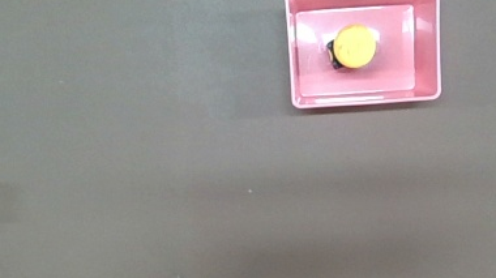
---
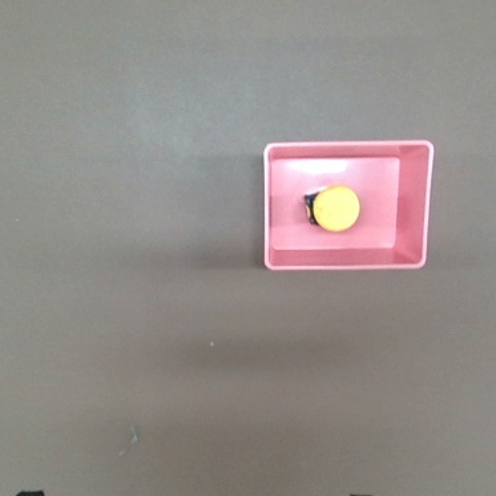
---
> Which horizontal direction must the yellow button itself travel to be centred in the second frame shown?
left
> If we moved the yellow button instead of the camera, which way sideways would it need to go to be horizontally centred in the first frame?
left
